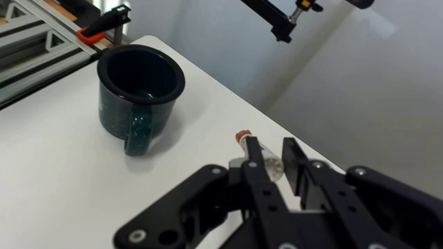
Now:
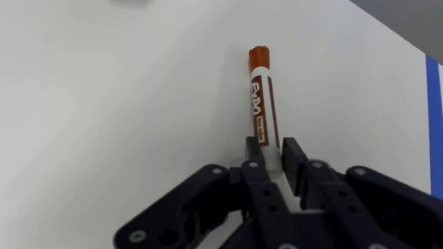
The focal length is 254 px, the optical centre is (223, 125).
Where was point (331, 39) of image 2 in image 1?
hidden
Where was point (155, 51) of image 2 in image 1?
hidden
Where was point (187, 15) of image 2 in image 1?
[178, 171]
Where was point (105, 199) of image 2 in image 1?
out of view
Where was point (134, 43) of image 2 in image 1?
[142, 200]
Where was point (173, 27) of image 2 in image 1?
[168, 183]
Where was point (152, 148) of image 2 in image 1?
out of view
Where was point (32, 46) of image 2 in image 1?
[82, 212]
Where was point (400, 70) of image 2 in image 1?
hidden
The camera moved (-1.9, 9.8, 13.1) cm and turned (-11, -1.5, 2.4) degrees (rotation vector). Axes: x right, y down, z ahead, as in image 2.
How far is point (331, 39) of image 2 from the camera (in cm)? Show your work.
In image 1: hidden, so can't triangulate
Estimated depth ≈ 29.9 cm
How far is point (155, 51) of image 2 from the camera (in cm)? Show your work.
In image 1: hidden, so can't triangulate
Estimated depth ≈ 20.0 cm
